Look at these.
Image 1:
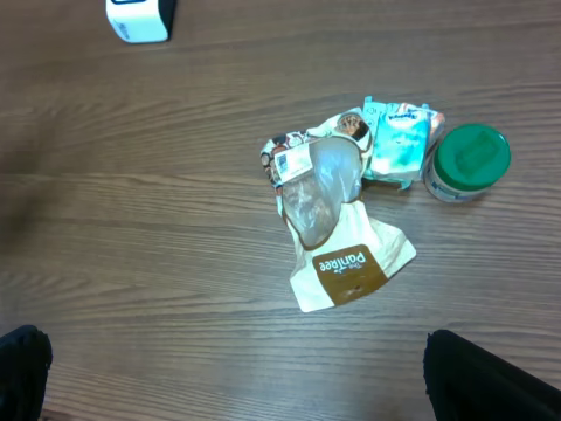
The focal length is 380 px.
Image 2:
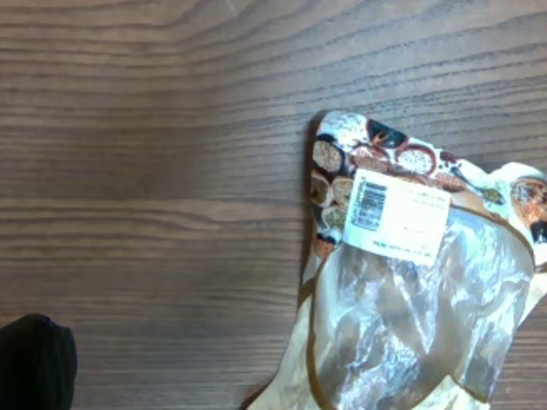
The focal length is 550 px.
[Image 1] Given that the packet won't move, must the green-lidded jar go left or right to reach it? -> Left
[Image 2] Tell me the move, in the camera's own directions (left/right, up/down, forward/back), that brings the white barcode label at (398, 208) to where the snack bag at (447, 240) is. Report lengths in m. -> Right 0.024 m, down 0.016 m, forward 0.001 m
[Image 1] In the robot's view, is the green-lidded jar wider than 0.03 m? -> Yes
